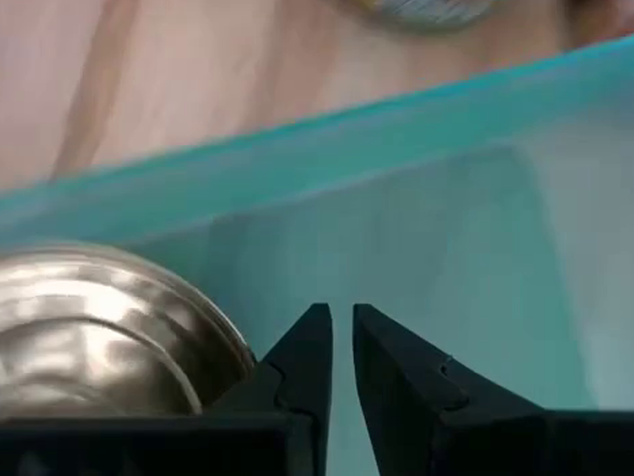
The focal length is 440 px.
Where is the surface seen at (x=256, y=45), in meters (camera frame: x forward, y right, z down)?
(0.145, -0.020, -0.064)

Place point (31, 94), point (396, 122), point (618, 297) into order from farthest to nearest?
1. point (618, 297)
2. point (396, 122)
3. point (31, 94)

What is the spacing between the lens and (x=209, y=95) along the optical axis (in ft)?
0.463

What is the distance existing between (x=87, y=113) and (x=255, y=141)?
0.171 feet

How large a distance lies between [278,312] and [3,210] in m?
0.087

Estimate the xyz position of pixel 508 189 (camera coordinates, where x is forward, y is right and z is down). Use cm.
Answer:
(16.8, 7.2, -1.8)

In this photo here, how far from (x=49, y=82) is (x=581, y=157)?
19.2cm

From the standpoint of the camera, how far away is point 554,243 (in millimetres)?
172

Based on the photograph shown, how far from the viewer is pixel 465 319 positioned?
0.531 ft

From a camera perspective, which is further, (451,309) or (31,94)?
(451,309)

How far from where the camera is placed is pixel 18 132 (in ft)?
0.417

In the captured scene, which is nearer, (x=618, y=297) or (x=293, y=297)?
(x=293, y=297)

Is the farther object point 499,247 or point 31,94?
point 499,247

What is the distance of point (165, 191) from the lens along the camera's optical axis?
0.437ft

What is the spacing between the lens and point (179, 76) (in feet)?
0.456

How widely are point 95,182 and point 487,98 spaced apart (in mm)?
140

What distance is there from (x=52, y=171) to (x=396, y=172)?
111 millimetres

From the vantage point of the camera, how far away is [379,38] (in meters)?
0.156

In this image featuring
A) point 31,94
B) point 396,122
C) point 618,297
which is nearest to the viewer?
point 31,94

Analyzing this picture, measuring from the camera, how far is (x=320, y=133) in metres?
0.149

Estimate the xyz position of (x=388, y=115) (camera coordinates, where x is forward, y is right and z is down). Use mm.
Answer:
(156, 25, -43)

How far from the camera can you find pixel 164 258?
131 millimetres

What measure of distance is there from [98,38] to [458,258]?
14.1cm
